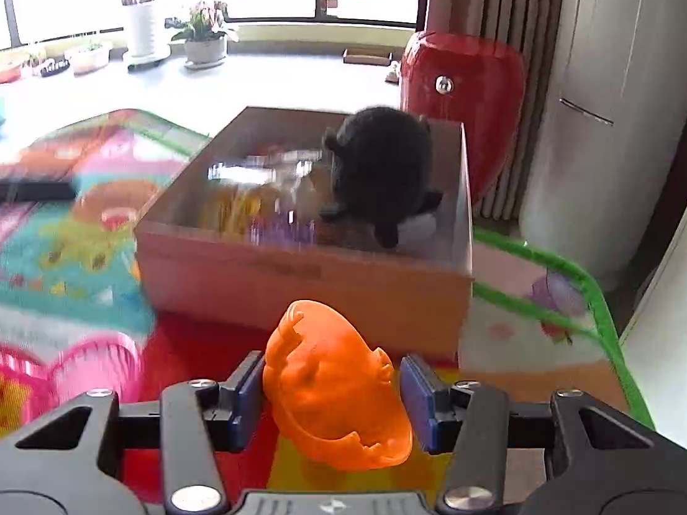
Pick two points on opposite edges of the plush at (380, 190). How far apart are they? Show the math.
Physical size ≈ 9.5 cm
Edges: (379, 244), (384, 107)
Apparent size = √((384 − 379)² + (244 − 107)²) = 137 px
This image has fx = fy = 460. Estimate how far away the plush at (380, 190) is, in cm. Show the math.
Depth = focal length × physical size / apparent size = 460 × 9.5 / 137 = 31.9 cm
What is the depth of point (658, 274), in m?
0.732
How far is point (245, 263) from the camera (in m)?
0.250
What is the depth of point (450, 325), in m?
0.247
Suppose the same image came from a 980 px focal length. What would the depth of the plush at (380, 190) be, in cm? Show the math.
Depth = focal length × physical size / apparent size = 980 × 9.5 / 137 = 68.0 cm
